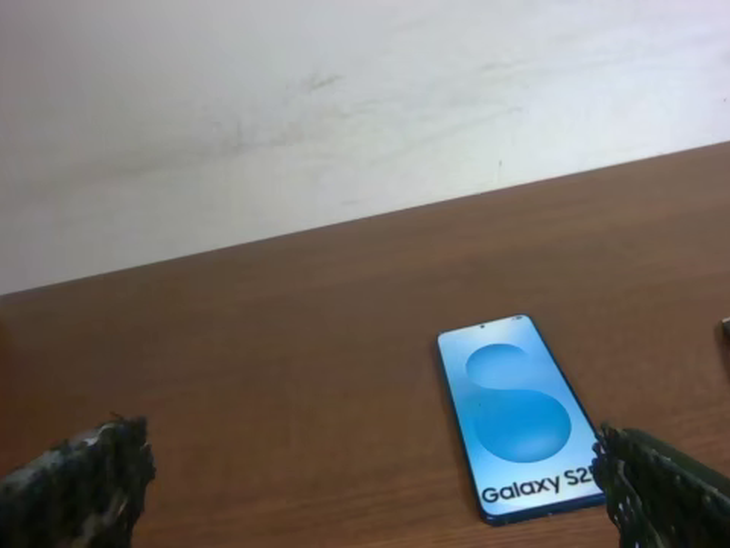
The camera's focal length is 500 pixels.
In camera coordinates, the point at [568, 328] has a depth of 14 in.
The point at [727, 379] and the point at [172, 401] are 16 in apart.
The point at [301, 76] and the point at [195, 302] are 11 in apart.
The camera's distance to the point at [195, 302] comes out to 21 in.
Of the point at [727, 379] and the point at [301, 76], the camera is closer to the point at [727, 379].
